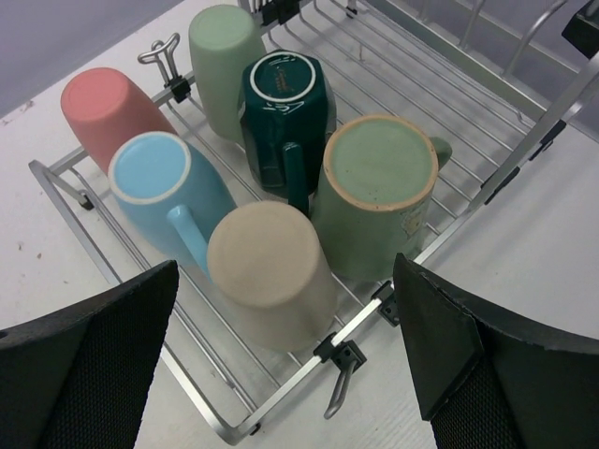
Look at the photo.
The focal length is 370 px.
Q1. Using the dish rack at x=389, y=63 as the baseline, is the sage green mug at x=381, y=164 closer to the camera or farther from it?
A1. closer

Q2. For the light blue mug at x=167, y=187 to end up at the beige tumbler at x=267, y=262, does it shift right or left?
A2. right

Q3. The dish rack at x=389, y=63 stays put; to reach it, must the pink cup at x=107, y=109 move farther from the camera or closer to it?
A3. farther

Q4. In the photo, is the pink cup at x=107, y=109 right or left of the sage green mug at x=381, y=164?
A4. left

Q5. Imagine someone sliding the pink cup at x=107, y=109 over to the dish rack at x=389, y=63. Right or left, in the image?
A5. right

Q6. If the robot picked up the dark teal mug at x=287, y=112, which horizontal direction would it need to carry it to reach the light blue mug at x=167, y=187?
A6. left

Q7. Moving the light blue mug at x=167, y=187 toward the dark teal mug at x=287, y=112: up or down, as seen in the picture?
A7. up

